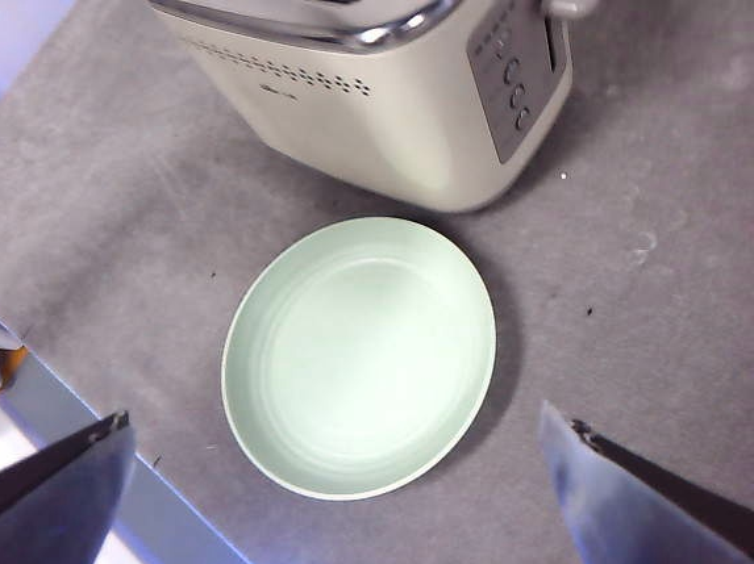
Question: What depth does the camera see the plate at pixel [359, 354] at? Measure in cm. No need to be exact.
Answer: 41 cm

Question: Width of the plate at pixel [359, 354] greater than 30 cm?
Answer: no

